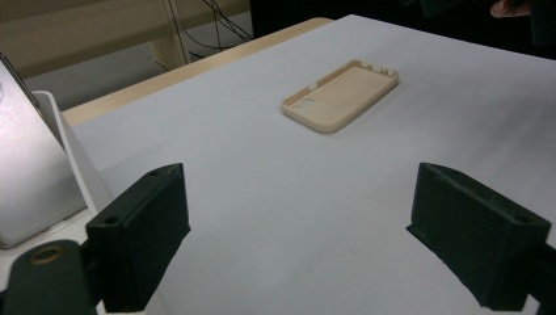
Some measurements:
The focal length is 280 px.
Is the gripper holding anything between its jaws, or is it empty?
The gripper is open and empty, with nothing between its jaws.

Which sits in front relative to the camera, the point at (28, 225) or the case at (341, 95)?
point at (28, 225)

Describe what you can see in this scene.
A beige phone case lies on a white tabletop with a pale wooden edge, in front of two dark gripper jaws. At the left is part of a white container with a flat silver object leaning in it. Some dark cables hang in the background, and part of a hand shows at the top right.

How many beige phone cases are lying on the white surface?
There is one beige phone case on the white surface.

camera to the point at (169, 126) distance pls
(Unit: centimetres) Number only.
35.4

